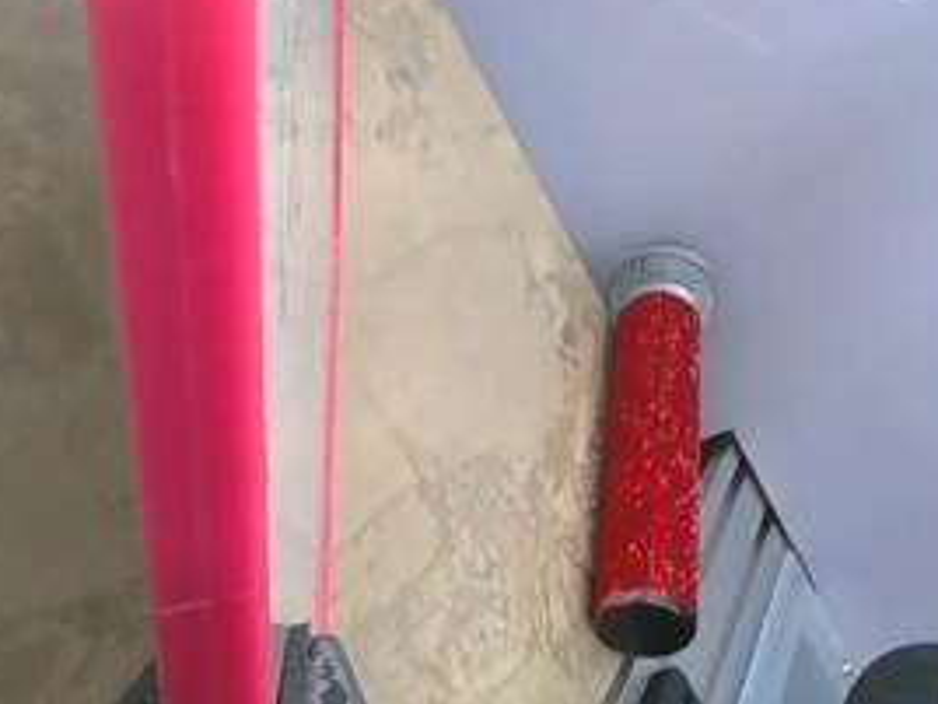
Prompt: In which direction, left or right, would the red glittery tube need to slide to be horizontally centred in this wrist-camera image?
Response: Left

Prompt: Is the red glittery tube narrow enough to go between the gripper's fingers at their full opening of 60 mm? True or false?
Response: True

